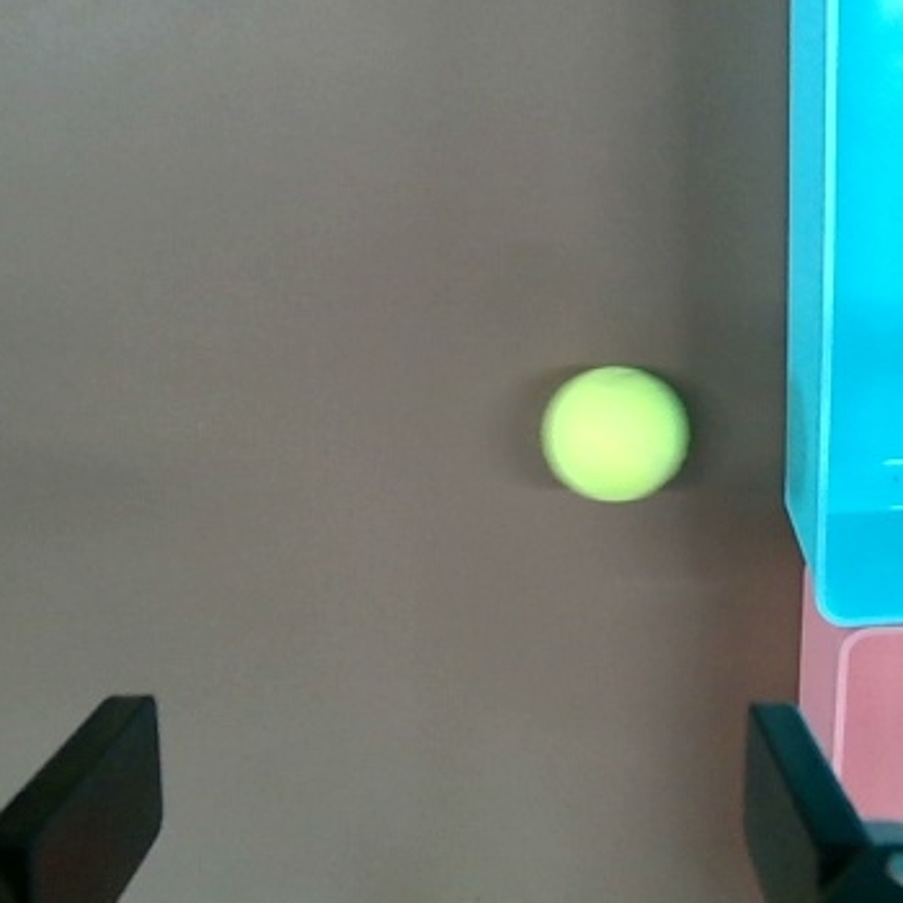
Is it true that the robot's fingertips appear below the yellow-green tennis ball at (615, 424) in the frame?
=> yes
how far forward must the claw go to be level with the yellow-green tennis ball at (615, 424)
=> 31.8 centimeters
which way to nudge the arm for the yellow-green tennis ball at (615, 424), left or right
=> right
